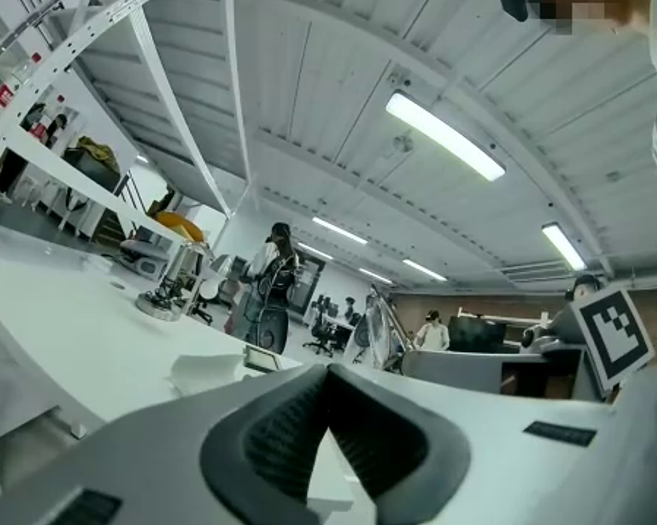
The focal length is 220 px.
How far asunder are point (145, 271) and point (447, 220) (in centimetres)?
382.6

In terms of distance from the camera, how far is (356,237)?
4.43 m

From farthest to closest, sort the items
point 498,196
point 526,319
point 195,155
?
point 526,319, point 498,196, point 195,155

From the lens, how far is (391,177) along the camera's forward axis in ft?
9.26

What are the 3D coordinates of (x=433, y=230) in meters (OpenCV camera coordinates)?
(1.690, -0.506, 3.317)

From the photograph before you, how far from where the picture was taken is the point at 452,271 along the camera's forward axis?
465.1 cm

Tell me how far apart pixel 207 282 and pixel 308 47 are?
2.15 meters

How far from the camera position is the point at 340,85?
1757 mm

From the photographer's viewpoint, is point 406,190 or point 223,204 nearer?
point 223,204

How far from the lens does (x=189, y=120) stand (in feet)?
4.41

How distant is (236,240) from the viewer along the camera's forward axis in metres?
4.72

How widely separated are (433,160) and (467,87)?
40.09 inches

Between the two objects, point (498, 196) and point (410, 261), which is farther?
point (410, 261)

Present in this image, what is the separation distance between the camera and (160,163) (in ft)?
4.09

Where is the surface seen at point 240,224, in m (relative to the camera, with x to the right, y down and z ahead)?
(-1.999, -0.857, 4.772)

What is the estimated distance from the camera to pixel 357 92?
5.811 ft

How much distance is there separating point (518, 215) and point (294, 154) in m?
3.18

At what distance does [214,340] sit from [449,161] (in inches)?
104.76

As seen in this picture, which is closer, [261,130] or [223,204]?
[223,204]

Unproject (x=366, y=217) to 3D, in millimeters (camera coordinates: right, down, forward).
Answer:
(745, -887, 4212)

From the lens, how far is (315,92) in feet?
6.33

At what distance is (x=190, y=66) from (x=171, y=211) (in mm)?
1414

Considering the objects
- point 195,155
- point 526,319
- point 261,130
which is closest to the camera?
point 195,155
